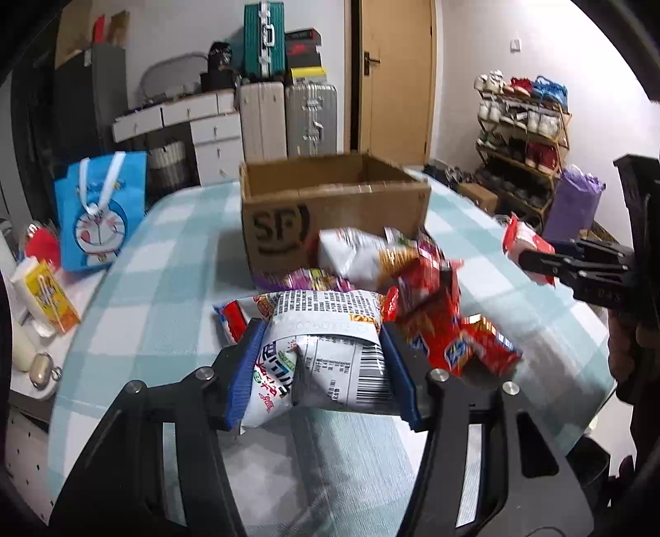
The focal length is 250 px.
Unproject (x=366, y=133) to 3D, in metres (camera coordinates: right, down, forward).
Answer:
(0.516, -1.488, 2.690)

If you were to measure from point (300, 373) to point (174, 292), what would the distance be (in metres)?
0.340

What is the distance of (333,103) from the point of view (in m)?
2.048

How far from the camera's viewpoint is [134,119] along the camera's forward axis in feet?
5.091

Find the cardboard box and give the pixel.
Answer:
[334,215]

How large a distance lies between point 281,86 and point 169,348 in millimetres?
2277

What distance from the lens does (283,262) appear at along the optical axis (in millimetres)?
334

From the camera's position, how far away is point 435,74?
2.384 metres

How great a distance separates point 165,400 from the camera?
0.203 ft

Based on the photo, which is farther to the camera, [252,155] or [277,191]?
[252,155]

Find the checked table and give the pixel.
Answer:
(157, 298)

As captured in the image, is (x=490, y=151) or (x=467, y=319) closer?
(x=467, y=319)

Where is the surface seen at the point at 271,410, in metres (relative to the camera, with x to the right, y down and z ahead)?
(-0.021, 0.061, 0.089)

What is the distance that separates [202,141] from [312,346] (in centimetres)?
239.0

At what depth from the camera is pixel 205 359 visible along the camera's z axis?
260 mm

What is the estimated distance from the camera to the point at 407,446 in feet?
0.589

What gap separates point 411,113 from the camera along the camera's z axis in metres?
2.676

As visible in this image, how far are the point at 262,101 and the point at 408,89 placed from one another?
181.4 centimetres

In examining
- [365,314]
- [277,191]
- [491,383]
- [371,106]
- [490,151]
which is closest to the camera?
[365,314]
